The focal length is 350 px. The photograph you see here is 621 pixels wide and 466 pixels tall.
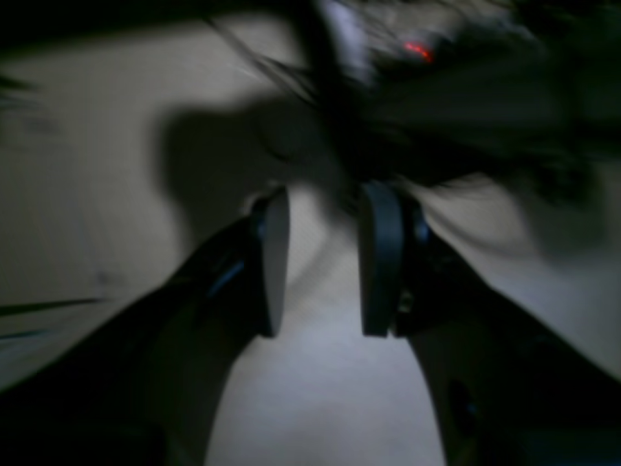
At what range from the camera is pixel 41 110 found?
0.557ft

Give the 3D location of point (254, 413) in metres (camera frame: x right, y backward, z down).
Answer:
(-0.033, -0.212, 0.108)

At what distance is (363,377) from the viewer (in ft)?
0.67

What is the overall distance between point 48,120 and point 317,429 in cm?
21.9

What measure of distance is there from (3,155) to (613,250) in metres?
0.33

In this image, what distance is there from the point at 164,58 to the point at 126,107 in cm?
2.9

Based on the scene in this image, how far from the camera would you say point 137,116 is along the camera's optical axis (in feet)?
0.56

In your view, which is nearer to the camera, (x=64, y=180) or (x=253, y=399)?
(x=64, y=180)

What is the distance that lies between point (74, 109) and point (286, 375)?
17.2 cm

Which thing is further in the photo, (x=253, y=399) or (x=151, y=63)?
(x=253, y=399)

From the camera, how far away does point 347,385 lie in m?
0.20

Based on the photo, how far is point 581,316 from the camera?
0.21 meters

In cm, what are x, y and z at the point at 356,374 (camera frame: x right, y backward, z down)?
(2.7, -20.4, 8.3)

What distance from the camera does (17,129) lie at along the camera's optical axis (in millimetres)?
172

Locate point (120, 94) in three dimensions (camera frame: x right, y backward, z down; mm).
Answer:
(-87, -168, -64)

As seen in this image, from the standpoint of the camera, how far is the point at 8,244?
7.36 inches

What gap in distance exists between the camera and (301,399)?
8.23 inches

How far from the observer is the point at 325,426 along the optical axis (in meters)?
0.21

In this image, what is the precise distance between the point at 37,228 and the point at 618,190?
0.32 meters

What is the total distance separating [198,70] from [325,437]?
216 mm
